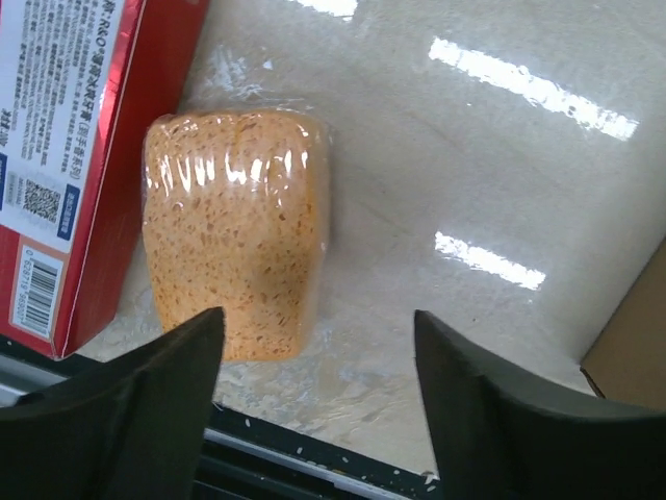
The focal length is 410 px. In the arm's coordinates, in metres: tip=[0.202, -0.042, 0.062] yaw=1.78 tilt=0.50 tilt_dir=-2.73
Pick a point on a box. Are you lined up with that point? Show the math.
Box: at (94, 68)
Where the gripper would land: (333, 263)
Error right in the image ≈ -0.079 m
Error up in the image ≈ 0.085 m
Image right, in the arm's axes = (cos(yaw), sin(yaw)) = (cos(1.78), sin(1.78)) = (-0.208, 0.978)
Image up, in the arm's axes = (-sin(yaw), cos(yaw)) = (-0.978, -0.208)
Move = error right × image right + error up × image up = -0.079 × (-0.208, 0.978) + 0.085 × (-0.978, -0.208) = (-0.067, -0.095) m
New position = tip + move = (0.202, -0.042) + (-0.067, -0.095) = (0.135, -0.137) m
Distance to move = √((-0.067)² + (-0.095)²) = 0.116 m
Lined up (within 0.02 m)? 0.116 ≥ 0.02, so no
